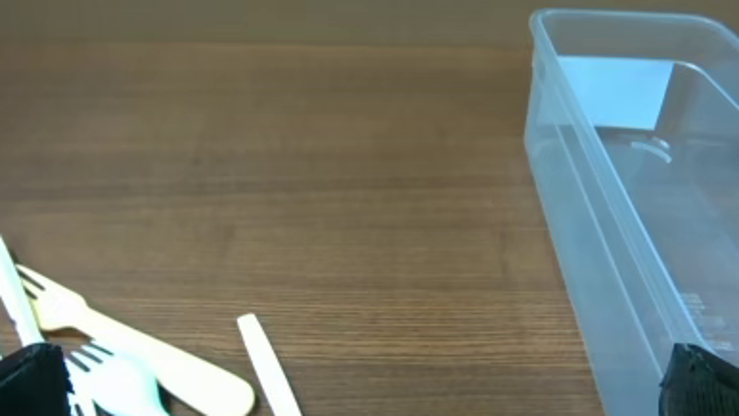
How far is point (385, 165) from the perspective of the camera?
0.441 meters

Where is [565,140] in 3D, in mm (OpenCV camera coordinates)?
(105, -36, 330)

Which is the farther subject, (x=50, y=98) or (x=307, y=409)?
(x=50, y=98)

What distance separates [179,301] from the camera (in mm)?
335

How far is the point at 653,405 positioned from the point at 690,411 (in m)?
0.153

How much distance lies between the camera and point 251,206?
0.402 m

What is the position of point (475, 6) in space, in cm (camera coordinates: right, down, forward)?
(10.2, -19.4, 58.6)

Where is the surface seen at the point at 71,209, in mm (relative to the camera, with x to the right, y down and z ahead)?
(-189, 1, 395)

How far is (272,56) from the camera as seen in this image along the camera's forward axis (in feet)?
1.914

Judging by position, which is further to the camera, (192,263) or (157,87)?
(157,87)

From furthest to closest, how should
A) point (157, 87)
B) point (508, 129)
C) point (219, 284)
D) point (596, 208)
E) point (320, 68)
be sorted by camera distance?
point (320, 68), point (157, 87), point (508, 129), point (219, 284), point (596, 208)

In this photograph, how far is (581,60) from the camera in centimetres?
43.3

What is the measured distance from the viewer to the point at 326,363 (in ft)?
1.006

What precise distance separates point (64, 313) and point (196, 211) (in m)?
0.100

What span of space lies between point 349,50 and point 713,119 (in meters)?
0.322

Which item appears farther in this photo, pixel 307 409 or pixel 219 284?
pixel 219 284

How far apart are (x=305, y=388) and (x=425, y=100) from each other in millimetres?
294

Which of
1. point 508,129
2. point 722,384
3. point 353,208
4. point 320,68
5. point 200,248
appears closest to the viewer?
point 722,384

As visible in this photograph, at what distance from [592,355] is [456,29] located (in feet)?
1.261

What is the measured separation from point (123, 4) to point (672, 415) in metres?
0.609

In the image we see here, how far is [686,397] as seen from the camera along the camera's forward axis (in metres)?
0.091

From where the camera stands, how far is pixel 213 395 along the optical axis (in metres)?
0.284

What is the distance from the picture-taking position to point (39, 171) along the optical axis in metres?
0.427
